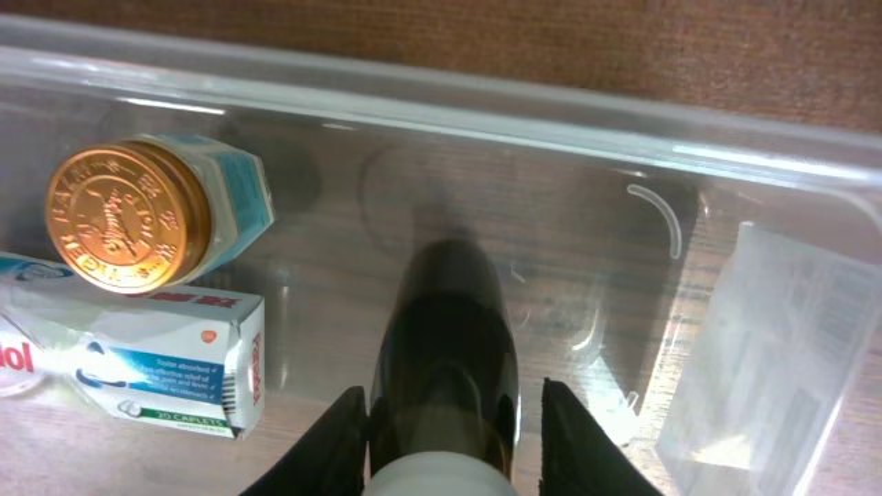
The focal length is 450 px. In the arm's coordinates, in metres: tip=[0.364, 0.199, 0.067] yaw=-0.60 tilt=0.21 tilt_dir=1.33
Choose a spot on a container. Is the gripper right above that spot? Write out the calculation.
Container: at (415, 156)
Spot straight below the gripper: (452, 291)
Offset right in the image: about -0.014 m
Offset up in the image: about 0.050 m
Image right, in the arm's axes = (cos(yaw), sin(yaw)) = (cos(-0.60), sin(-0.60)) = (0.825, -0.565)
Image up, in the arm's axes = (-sin(yaw), cos(yaw)) = (0.565, 0.825)
Move = offset right * image right + offset up * image up = -0.014 * (0.825, -0.565) + 0.050 * (0.565, 0.825) = (0.017, 0.049) m
New position = tip + move = (0.364, 0.199) + (0.017, 0.049) = (0.381, 0.248) m
Distance to move = sqrt(0.017^2 + 0.049^2) = 0.052 m
Lined up (within 0.02 m)? 0.052 >= 0.02, so no
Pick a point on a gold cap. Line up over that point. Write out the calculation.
Gold cap: at (127, 201)
Spot straight below the gripper: (452, 291)
Offset right in the image: about -0.079 m
Offset up in the image: about 0.041 m
Image right, in the arm's axes = (cos(yaw), sin(yaw)) = (cos(-0.60), sin(-0.60)) = (0.825, -0.565)
Image up, in the arm's axes = (-sin(yaw), cos(yaw)) = (0.565, 0.825)
Move = offset right * image right + offset up * image up = -0.079 * (0.825, -0.565) + 0.041 * (0.565, 0.825) = (-0.042, 0.078) m
New position = tip + move = (0.364, 0.199) + (-0.042, 0.078) = (0.322, 0.277) m
Distance to move = sqrt((-0.042)^2 + 0.078^2) = 0.089 m
Lined up to begin with (within 0.02 m)? 0.089 >= 0.02, so no
